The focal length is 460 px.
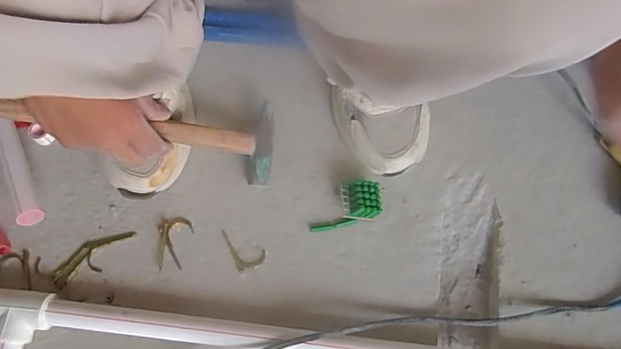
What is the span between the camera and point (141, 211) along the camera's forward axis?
0.53 meters

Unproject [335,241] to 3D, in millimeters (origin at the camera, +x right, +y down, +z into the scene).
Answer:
(28, 76, 518)

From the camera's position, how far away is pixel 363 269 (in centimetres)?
50.6

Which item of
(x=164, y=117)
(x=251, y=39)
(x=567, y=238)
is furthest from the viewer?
(x=251, y=39)

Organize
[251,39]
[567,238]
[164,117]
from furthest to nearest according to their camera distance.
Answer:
[251,39] > [567,238] > [164,117]

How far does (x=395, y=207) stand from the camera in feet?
1.76

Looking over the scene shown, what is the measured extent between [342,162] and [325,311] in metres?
0.18

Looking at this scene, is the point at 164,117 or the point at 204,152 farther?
the point at 204,152

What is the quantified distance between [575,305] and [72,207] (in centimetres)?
57.3

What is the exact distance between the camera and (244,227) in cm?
52.0

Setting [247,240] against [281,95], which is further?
[281,95]

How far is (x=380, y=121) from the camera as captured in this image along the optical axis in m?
0.52

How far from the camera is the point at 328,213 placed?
531 mm

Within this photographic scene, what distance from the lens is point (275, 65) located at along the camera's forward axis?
58.6 cm

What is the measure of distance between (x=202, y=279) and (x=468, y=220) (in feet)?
1.03

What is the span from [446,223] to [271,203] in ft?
0.68

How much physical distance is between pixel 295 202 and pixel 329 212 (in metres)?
0.04

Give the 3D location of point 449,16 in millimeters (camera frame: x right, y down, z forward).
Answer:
(51, -59, 169)

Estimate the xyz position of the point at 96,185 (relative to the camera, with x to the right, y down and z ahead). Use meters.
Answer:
(-0.251, 0.013, 0.535)

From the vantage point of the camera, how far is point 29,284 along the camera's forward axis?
496mm

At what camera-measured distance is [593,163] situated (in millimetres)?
572

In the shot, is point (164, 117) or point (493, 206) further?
point (493, 206)

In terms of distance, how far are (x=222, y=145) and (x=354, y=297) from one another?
22.0cm
